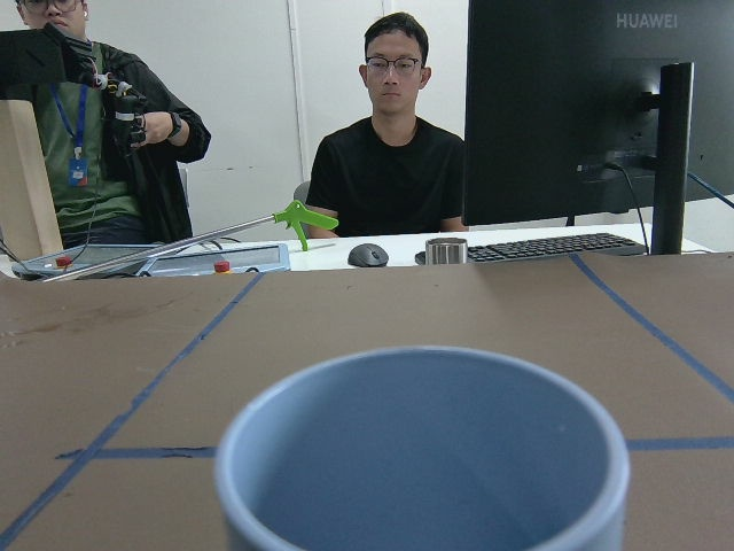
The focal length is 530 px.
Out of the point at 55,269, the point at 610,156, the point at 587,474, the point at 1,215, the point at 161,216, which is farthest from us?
the point at 161,216

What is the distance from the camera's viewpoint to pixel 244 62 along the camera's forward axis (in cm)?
246.8

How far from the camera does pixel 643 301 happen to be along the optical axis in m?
0.519

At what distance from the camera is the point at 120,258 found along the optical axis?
3.527ft

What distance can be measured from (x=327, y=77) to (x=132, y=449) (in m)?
2.381

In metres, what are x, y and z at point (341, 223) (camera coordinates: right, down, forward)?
(-0.081, -0.149, 1.569)

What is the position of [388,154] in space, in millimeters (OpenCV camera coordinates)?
(57, -346, 1539)

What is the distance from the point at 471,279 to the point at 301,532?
1.638ft

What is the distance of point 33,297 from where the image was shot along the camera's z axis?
0.657 m

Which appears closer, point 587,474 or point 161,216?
point 587,474

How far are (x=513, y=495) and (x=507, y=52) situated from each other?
659mm

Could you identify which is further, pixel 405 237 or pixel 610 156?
pixel 405 237

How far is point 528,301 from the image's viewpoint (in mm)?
540

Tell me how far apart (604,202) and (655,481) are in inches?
23.84

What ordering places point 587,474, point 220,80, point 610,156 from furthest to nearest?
point 220,80 > point 610,156 > point 587,474

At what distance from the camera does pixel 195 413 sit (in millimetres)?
360

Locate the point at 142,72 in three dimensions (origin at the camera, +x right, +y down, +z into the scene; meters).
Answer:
(-0.742, -0.660, 1.742)

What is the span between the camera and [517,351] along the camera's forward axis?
42.2 centimetres

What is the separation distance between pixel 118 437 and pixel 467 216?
53.7 cm

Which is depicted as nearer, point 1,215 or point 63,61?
point 63,61

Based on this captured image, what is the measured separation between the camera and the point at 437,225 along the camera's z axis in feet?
5.109

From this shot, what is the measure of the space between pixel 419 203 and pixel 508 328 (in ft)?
3.576

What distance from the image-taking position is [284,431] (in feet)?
0.466
